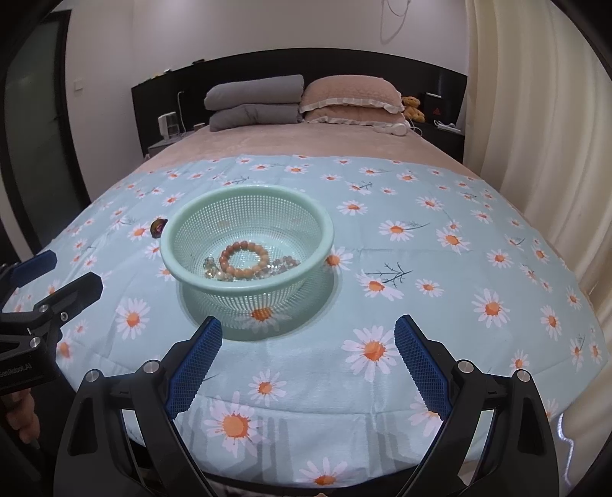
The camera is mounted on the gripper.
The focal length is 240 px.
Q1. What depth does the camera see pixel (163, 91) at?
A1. 144.0 cm.

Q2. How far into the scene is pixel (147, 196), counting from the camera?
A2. 51.6 cm.

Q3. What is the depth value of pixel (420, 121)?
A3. 139.7 cm.

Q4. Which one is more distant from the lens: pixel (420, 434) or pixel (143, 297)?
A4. Pixel (143, 297).

